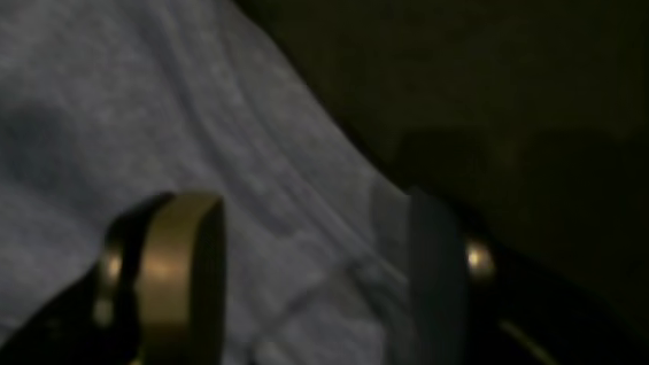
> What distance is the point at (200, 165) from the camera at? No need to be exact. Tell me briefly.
That's 0.21 meters.
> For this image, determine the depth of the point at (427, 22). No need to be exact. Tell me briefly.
Roughly 0.20 meters.
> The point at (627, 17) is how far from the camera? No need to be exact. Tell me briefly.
The camera is 0.19 meters from the point at (627, 17).
